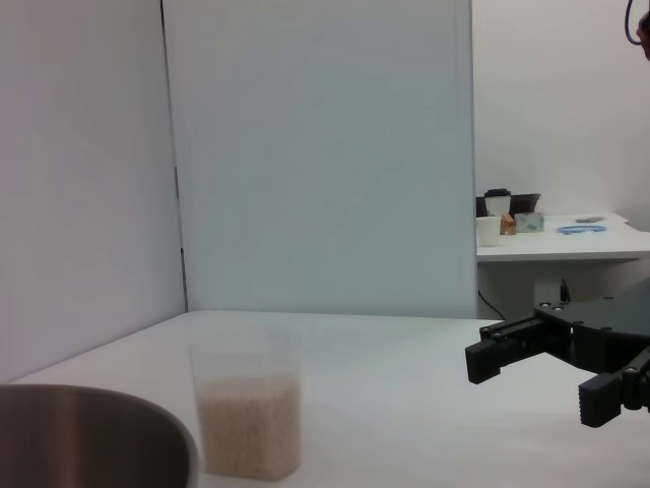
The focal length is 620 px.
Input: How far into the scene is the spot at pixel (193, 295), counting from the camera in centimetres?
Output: Around 86.4 centimetres.
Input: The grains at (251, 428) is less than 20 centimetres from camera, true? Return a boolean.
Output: false
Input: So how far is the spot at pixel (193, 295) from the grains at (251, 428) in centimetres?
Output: Best guess: 52.2 centimetres.
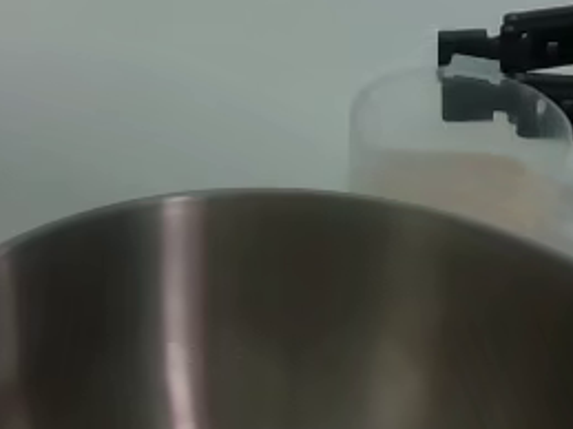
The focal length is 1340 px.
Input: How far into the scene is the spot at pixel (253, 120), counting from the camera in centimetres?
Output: Around 59.1 centimetres.
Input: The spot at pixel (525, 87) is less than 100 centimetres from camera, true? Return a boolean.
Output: true
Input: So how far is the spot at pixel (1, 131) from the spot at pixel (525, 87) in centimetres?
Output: Best guess: 21.8 centimetres.
